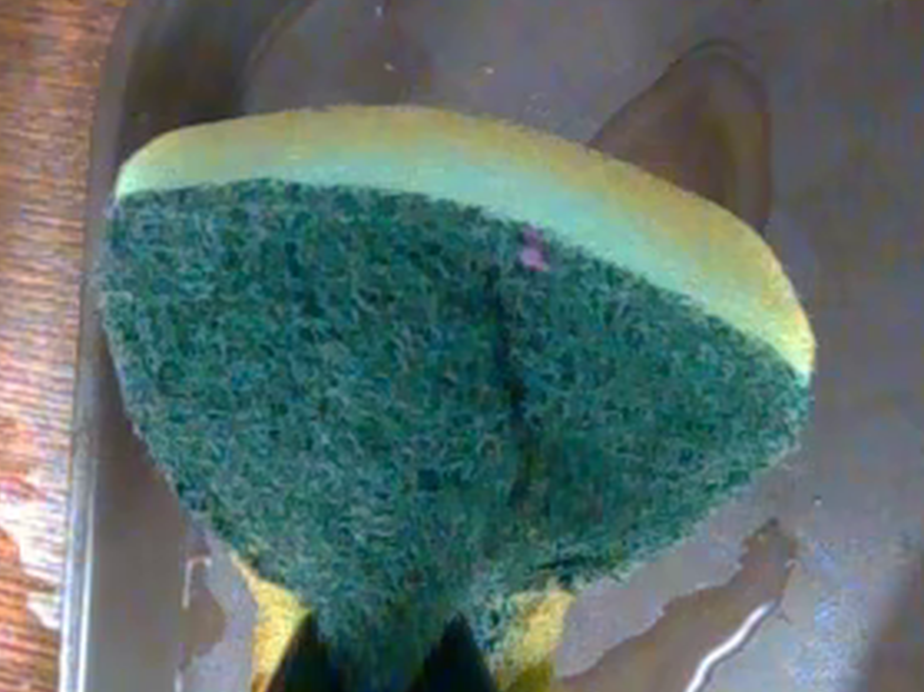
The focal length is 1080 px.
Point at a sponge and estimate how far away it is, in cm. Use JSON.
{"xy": [462, 339], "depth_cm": 7.7}
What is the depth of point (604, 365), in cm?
7.9
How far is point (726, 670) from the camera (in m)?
0.155
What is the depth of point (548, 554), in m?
0.087
